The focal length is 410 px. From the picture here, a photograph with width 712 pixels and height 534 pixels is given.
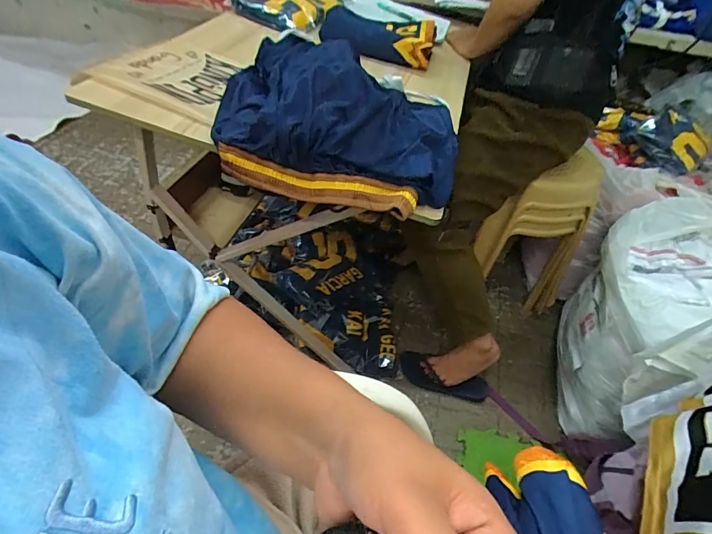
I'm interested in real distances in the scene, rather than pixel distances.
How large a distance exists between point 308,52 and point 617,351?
845 mm

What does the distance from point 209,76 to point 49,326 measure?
2.244 ft

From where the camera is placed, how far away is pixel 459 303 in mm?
1174

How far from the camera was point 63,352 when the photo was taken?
16.1 centimetres

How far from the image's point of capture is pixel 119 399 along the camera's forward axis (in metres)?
0.182

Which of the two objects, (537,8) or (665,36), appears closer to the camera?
(537,8)

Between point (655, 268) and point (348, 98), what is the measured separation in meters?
0.845

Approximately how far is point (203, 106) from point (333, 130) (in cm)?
26.5

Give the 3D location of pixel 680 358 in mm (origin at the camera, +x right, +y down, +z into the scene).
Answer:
(441, 124, 558)

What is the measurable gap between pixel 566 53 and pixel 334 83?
46.7 centimetres

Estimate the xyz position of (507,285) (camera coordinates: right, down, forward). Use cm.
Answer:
(52.1, 6.2, 141.0)

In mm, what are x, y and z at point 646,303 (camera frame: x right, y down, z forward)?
(584, 74, 827)

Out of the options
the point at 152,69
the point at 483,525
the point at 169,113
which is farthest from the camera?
the point at 152,69

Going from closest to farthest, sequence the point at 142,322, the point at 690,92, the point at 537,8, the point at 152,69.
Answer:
the point at 142,322 < the point at 152,69 < the point at 537,8 < the point at 690,92

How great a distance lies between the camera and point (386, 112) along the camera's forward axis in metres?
0.546

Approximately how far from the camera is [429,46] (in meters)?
0.935

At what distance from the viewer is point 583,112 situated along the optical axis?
2.654ft

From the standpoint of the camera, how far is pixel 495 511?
0.181 m

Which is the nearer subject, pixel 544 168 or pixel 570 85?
pixel 570 85

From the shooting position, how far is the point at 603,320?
3.014ft

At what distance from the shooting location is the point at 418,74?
0.946 metres

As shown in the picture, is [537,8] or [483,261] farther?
[483,261]

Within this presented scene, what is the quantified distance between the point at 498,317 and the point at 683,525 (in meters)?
1.015
